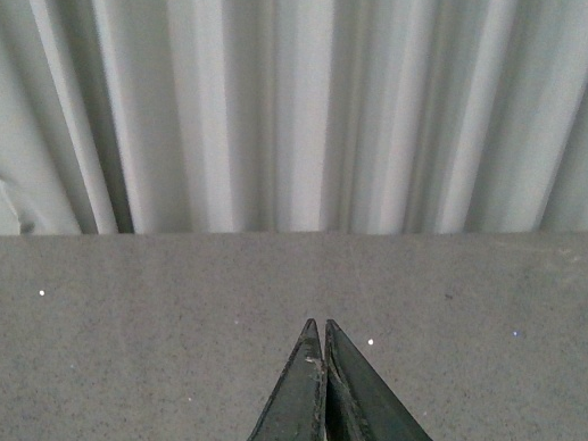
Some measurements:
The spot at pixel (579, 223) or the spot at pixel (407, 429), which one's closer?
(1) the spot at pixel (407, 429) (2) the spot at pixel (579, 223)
1
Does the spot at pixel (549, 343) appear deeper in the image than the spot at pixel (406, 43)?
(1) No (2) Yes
1
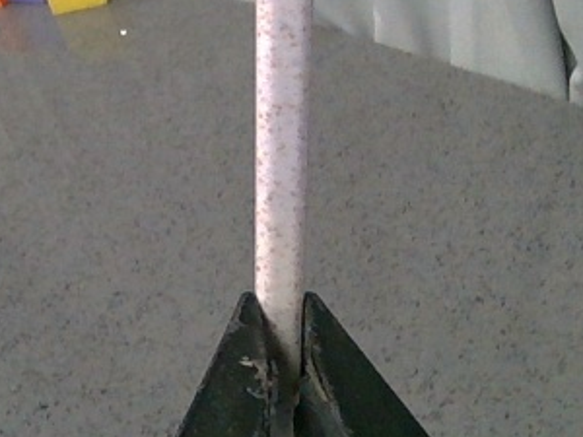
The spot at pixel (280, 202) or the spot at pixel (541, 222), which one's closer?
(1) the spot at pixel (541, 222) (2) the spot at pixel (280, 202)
2
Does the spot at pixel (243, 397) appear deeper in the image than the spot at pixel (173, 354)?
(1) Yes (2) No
2
